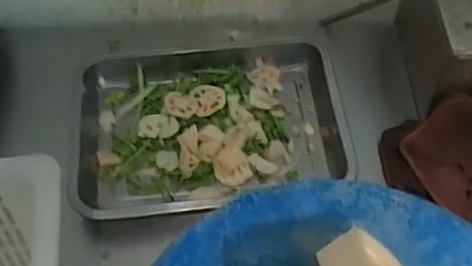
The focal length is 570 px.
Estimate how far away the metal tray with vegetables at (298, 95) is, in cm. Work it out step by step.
Edges: (70, 172), (351, 142)
Actual span: about 37.0 cm
Apparent span = sqrt((351 - 70)^2 + (172 - 142)^2) = 283 px
Distance = focal length * actual span / apparent span = 570 * 37.0 / 283 = 74.5 cm
